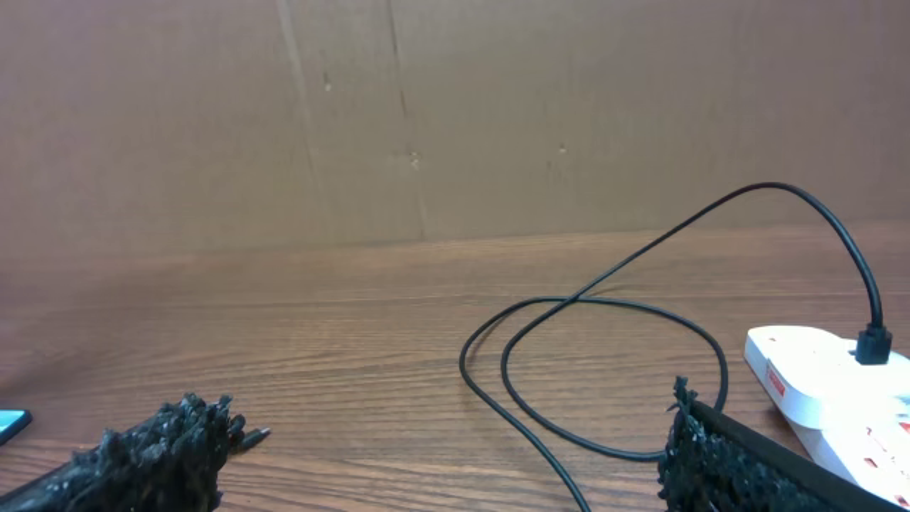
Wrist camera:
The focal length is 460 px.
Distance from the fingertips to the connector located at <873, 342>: 29.0 centimeters.
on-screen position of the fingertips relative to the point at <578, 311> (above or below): Below.
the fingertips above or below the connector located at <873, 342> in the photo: Below.
